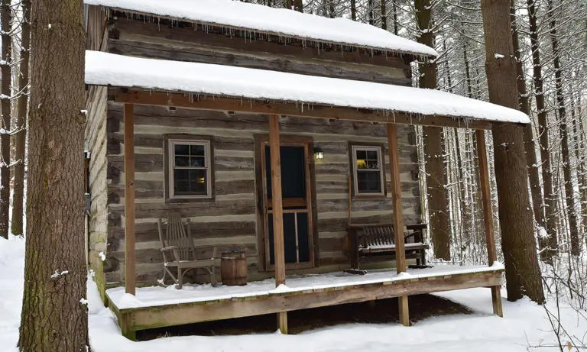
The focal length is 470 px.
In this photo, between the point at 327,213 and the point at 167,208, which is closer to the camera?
the point at 167,208

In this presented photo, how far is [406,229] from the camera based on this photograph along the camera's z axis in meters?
9.47

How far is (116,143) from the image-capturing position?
746 cm

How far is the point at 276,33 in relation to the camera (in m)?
8.88

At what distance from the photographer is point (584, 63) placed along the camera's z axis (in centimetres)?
1648

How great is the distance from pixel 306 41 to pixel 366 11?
8849 millimetres

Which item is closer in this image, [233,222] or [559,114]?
[233,222]

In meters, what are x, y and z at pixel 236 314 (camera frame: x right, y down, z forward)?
(-0.74, 1.80, 6.10)

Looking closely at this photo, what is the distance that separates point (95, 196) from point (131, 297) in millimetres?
4291

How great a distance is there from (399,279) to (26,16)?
12.5m

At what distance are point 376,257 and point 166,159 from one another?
14.7 feet

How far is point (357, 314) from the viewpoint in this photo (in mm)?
7887

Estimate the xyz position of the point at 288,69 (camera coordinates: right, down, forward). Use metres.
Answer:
(-0.10, -2.11, 9.35)

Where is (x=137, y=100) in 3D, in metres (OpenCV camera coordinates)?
(-1.88, -0.91, 5.68)

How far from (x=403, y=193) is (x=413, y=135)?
129 centimetres

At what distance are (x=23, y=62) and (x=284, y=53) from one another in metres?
8.83

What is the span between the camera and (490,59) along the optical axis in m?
8.96

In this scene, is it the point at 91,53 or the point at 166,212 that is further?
the point at 166,212

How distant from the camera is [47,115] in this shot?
429 cm

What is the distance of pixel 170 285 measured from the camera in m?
7.43

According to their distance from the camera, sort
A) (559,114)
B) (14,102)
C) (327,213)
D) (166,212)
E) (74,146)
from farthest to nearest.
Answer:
1. (14,102)
2. (559,114)
3. (327,213)
4. (166,212)
5. (74,146)

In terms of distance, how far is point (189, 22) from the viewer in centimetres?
838

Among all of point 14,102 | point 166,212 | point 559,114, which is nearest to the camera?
point 166,212
